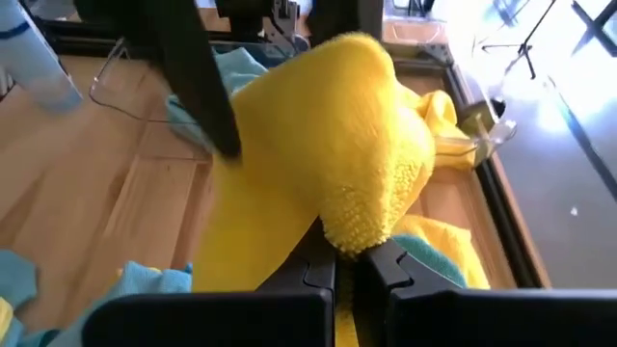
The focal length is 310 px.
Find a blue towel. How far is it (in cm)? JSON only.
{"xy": [241, 68], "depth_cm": 45.7}
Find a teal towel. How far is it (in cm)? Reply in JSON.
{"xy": [422, 251], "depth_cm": 28.8}
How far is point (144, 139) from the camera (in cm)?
45.4
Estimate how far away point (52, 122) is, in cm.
45.9
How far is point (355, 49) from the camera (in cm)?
9.3
